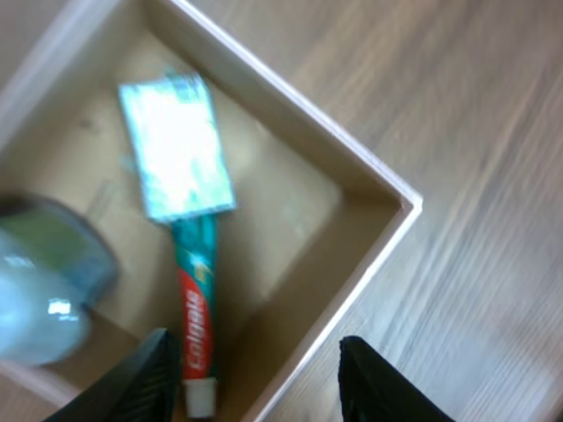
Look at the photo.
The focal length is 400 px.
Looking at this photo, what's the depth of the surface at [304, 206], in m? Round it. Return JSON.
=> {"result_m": 0.31}
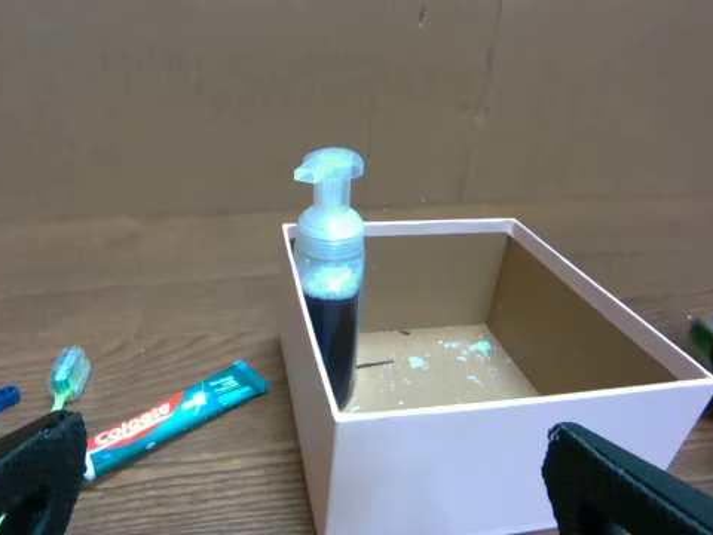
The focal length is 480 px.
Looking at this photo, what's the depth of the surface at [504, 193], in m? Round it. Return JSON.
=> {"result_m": 0.72}
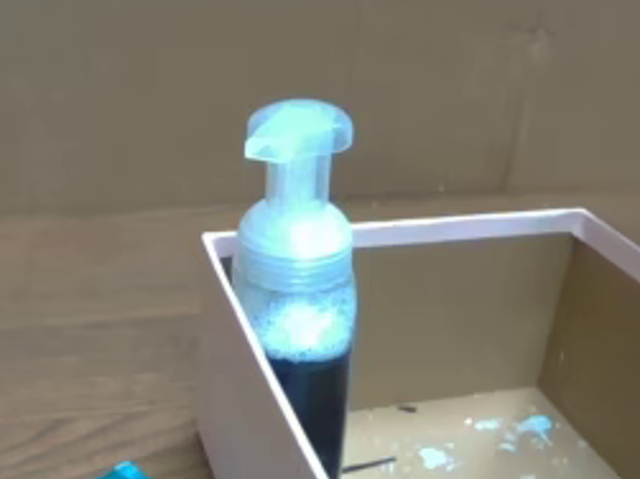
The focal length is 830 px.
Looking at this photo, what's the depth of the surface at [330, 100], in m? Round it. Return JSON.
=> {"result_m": 0.62}
